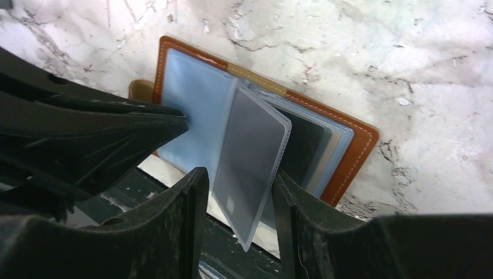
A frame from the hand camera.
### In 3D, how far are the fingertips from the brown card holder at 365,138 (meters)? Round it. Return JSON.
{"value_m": 0.07}

